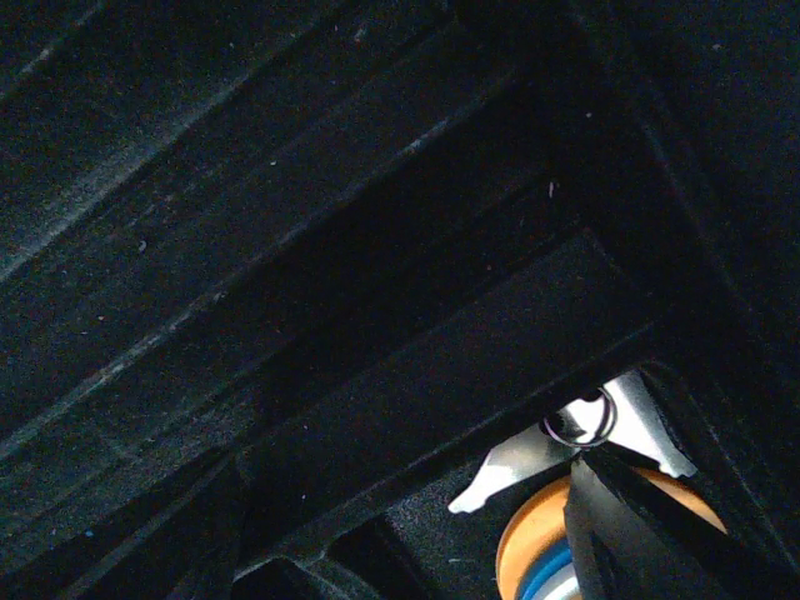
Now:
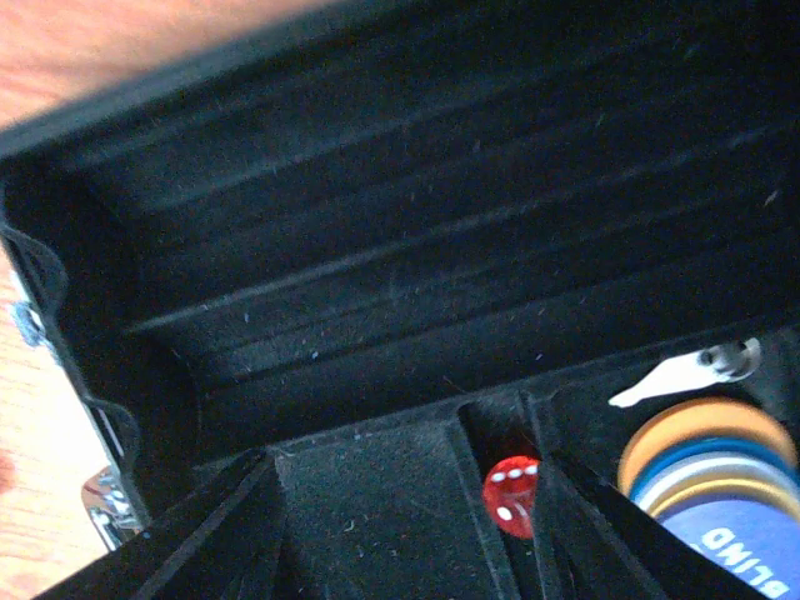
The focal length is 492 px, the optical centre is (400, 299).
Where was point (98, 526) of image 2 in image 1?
out of view
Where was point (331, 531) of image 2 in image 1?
out of view
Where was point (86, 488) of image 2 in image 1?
out of view
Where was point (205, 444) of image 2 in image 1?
out of view
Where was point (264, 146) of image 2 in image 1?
out of view
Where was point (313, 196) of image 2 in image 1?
out of view
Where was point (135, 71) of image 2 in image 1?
out of view
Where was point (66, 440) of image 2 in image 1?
out of view
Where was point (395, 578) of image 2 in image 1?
out of view
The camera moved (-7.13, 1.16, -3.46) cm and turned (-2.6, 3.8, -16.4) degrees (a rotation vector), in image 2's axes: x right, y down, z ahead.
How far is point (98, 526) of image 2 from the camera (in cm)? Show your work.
In image 1: out of view, so can't triangulate
Estimated depth: about 16.2 cm
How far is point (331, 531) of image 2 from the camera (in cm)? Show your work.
In image 1: out of view, so can't triangulate
Estimated depth: about 16.3 cm
